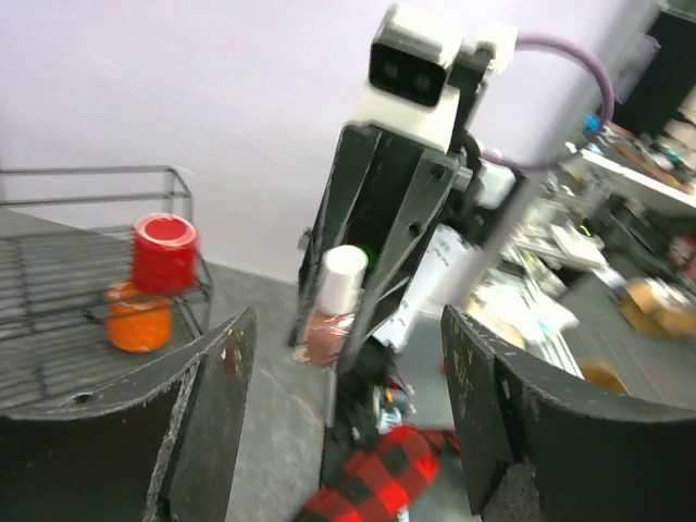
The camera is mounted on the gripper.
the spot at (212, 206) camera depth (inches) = 34.5
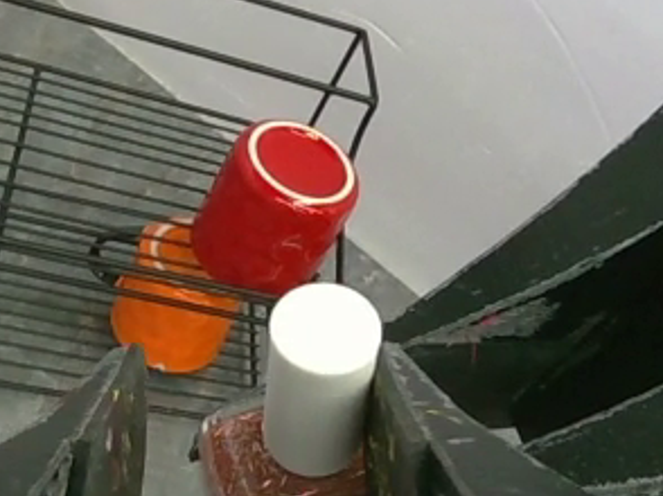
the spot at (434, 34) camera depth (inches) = 30.5
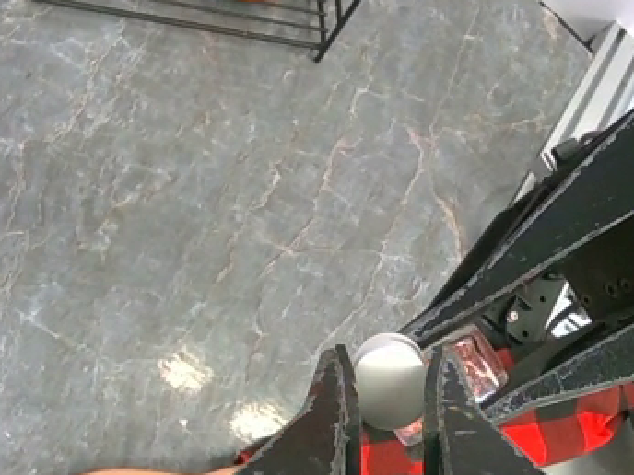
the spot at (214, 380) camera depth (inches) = 20.5
